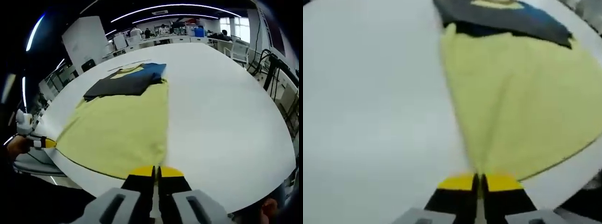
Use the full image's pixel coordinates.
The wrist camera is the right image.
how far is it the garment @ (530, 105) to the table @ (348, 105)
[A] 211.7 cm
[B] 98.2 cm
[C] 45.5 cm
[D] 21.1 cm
[D] 21.1 cm

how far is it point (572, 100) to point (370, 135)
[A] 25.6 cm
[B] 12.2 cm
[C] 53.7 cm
[A] 25.6 cm

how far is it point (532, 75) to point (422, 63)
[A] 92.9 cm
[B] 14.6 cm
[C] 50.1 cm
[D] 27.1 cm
[B] 14.6 cm

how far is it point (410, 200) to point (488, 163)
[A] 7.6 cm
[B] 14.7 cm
[A] 7.6 cm

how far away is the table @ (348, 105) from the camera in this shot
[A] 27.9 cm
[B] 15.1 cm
[B] 15.1 cm

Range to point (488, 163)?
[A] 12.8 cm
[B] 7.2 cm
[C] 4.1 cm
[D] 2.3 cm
[A] 12.8 cm

